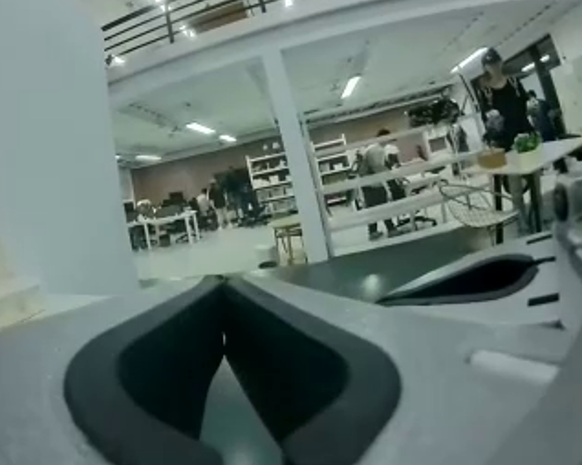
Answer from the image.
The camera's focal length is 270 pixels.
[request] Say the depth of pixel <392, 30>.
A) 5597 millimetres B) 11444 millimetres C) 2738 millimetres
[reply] C
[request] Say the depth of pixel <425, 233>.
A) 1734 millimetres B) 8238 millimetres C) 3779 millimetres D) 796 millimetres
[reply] C
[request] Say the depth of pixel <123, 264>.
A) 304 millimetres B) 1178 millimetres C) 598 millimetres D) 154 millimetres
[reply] B
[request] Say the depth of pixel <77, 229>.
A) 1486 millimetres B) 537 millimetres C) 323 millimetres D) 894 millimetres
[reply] D
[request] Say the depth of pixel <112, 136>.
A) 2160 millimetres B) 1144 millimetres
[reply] B
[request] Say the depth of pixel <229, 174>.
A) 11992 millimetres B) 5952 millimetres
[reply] B
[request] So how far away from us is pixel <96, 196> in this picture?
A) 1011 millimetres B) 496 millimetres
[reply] A
